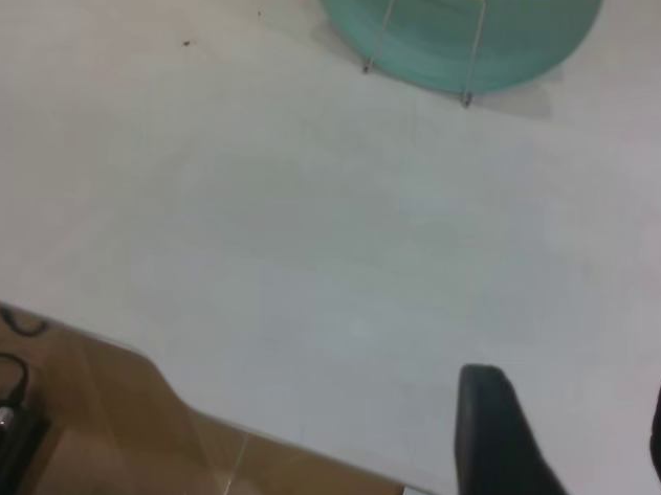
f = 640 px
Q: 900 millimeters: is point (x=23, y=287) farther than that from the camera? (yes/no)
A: no
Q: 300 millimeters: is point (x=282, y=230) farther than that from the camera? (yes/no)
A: yes
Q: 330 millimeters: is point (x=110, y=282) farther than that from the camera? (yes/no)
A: yes
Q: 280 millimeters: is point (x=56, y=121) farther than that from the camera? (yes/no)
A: yes
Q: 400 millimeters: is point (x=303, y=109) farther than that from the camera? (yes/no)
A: yes
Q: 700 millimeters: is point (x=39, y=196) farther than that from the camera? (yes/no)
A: no
